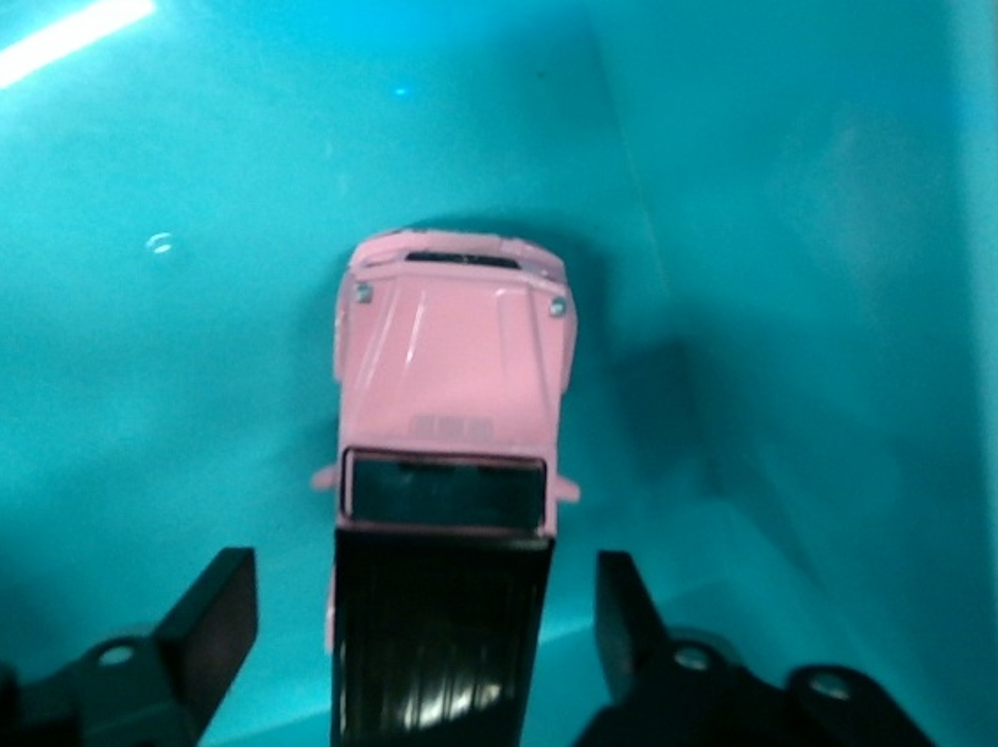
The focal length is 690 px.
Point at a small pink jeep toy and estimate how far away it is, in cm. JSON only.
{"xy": [455, 323], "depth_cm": 13.7}
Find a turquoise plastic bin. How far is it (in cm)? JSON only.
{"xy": [737, 104], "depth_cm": 10.2}
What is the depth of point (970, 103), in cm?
6.3
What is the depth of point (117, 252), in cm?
15.8
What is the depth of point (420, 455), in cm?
13.9
